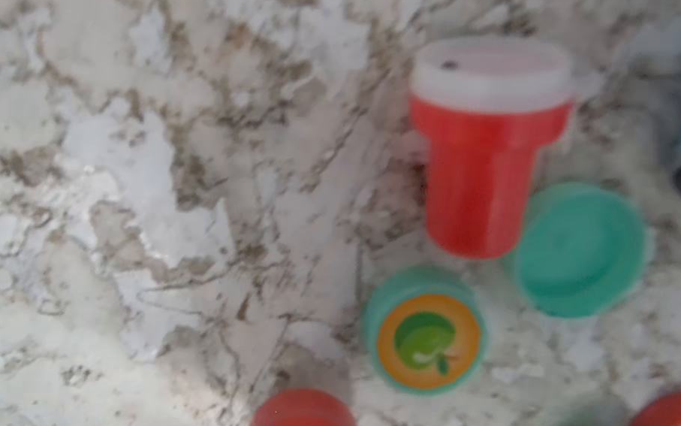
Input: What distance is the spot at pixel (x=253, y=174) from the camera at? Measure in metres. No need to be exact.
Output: 0.10 metres.
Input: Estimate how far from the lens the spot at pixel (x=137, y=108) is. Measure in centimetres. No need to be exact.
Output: 10 centimetres.
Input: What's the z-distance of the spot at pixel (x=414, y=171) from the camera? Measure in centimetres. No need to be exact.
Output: 11 centimetres.
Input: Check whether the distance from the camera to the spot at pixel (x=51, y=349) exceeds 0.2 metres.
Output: No.
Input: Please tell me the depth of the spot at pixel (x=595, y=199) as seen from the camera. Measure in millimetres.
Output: 107 millimetres.
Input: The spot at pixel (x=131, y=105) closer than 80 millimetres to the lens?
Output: No.
